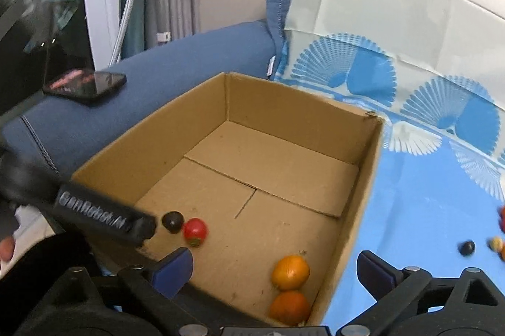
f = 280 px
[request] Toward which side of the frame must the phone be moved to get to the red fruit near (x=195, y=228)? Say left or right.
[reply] right
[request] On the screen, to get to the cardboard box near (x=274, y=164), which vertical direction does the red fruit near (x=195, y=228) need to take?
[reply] up
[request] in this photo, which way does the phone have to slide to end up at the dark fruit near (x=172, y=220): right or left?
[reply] right
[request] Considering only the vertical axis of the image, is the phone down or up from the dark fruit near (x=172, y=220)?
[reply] up
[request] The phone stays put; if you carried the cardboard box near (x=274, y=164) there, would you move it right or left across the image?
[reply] left
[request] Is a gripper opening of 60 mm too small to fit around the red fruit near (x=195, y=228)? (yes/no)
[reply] no
